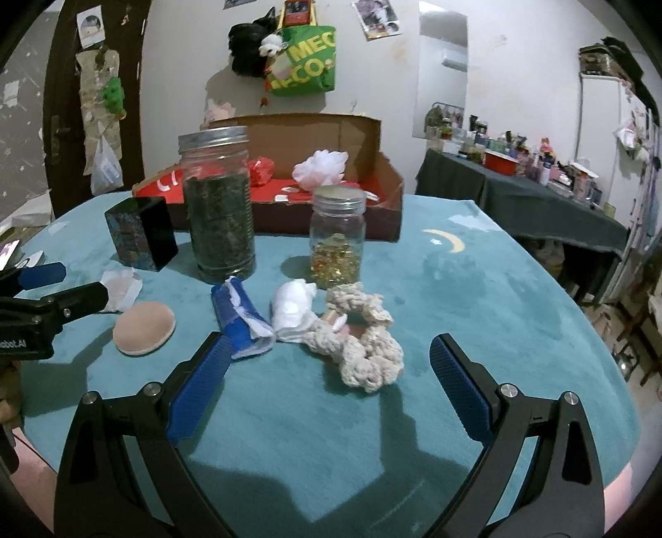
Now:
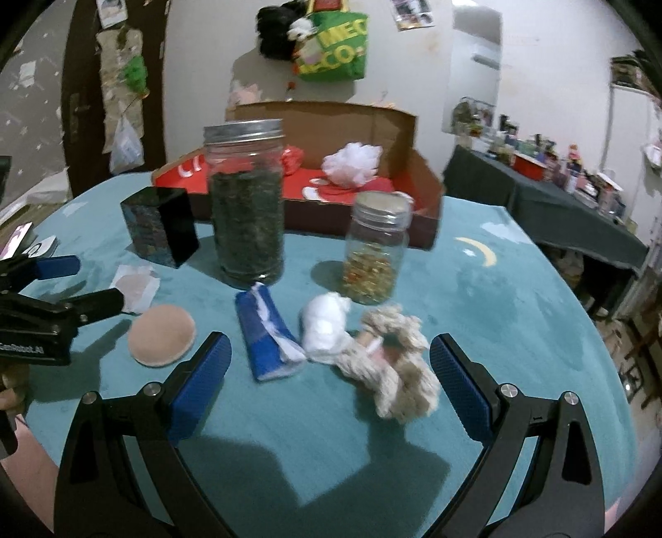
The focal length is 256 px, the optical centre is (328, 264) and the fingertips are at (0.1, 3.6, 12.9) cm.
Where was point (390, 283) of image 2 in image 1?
[354, 269]
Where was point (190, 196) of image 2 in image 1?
[168, 206]
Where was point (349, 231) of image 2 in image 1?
[312, 224]
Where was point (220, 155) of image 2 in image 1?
[193, 160]
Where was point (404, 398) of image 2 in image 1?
[368, 364]
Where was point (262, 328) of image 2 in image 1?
[234, 312]
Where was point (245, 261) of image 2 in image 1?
[219, 257]
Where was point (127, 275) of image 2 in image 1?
[111, 280]
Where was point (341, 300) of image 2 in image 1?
[307, 286]
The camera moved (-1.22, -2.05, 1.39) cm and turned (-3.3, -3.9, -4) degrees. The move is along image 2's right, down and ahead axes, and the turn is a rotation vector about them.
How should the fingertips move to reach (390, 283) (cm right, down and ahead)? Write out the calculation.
In image 1: (354, 269)
Lens distortion: small
Corrected for the turn = (354, 269) rotated by (3.3, 3.9, 4) degrees = (372, 257)
Disparity in y = 257 - 283 = -26 px
Pixels from centre = 257 - 264 = -7 px
Depth = (focal length × move down - pixels from centre × move ahead) / disparity = (256 × (-2.05) - (-7) × 1.39) / (-26) = (-524.8 - (-9.73)) / (-26) = -515.07 / (-26) = 19.8 cm
Right of the camera ≈ 4.9 cm
Down from the camera ≈ 1.6 cm
Offset = (right, down, depth) - fingertips = (4.9, 1.6, 19.8) - (0.1, 3.6, 12.9) = (4.8, -2.0, 6.9) cm
Would closing now pinch that exact spot? no
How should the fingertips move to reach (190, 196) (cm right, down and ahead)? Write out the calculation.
In image 1: (168, 206)
Lens distortion: too large to triangulate
Estimated depth ≈ 26.1 cm
Right of the camera ≈ -16.2 cm
Down from the camera ≈ -7.9 cm
Offset = (right, down, depth) - fingertips = (-16.2, -7.9, 26.1) - (0.1, 3.6, 12.9) = (-16.3, -11.5, 13.2) cm
Would closing now pinch that exact spot? no
